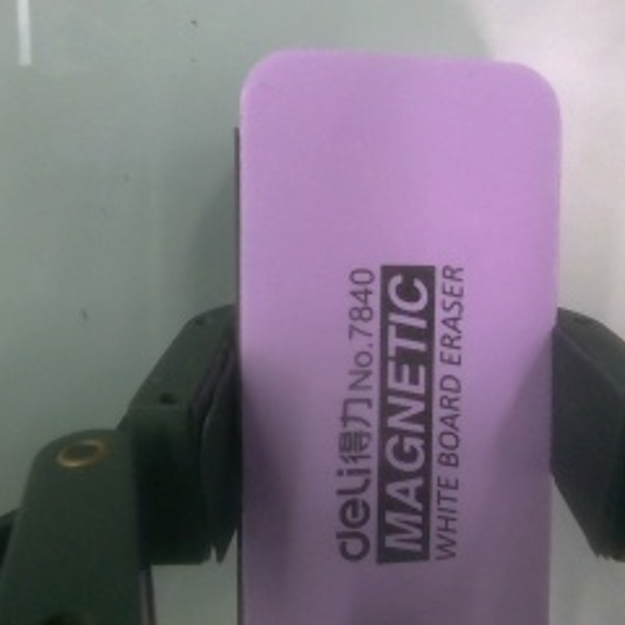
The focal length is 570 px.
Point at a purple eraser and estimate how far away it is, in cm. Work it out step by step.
Pixel: (399, 149)
Endpoints: (240, 338), (548, 338)
Span in pixels = 548 − 240 = 308 px
Actual span ≈ 4.4 cm
Distance from the camera = focal length × actual span / span in pixels = 570 × 4.4 / 308 = 8.1 cm
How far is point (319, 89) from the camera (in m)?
0.08
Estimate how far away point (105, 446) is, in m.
0.07
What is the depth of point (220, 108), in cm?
22.9
